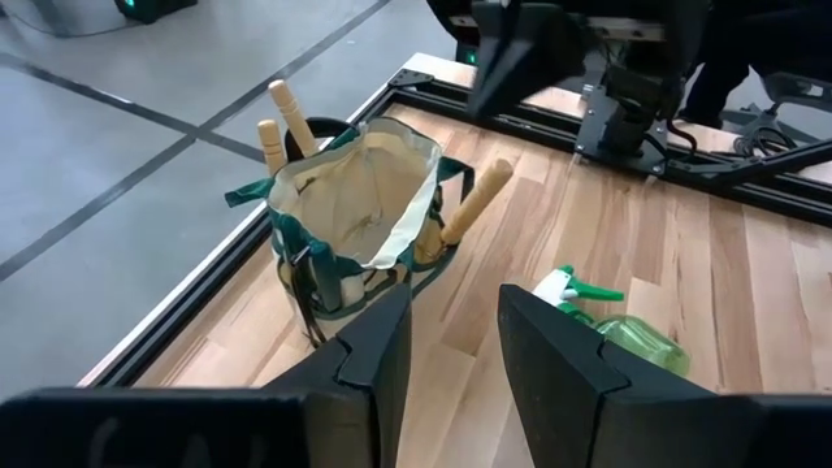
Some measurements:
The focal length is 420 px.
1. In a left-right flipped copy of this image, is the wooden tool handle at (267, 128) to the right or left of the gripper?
right
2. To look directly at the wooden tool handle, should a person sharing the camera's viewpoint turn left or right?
left
